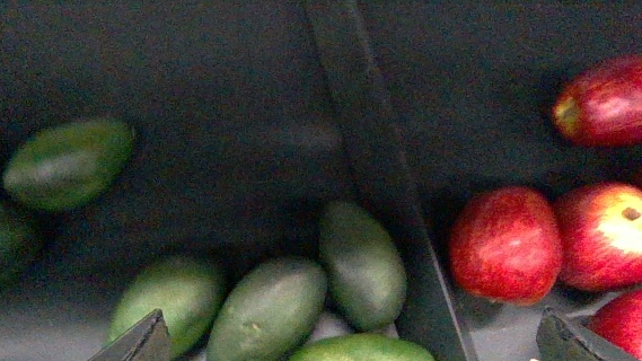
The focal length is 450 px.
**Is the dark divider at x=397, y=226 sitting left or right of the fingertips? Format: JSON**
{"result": "right"}

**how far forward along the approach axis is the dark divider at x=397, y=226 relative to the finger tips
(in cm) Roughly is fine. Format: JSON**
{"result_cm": 21}

